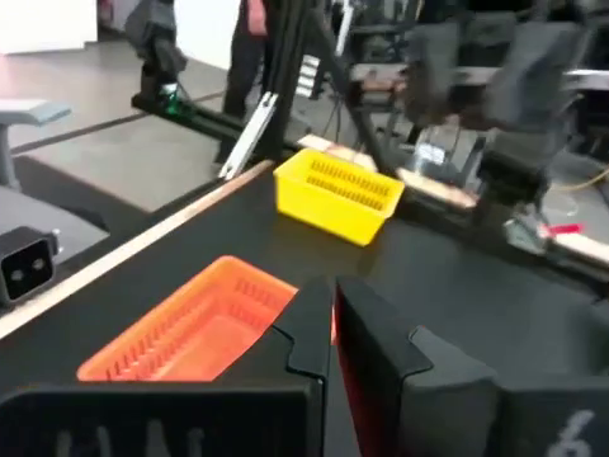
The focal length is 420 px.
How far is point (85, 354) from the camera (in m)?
0.30
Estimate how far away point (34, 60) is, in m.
3.21
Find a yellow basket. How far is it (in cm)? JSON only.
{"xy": [316, 189], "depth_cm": 50.3}
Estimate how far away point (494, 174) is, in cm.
56.7
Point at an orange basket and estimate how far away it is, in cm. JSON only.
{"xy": [197, 331], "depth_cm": 33.2}
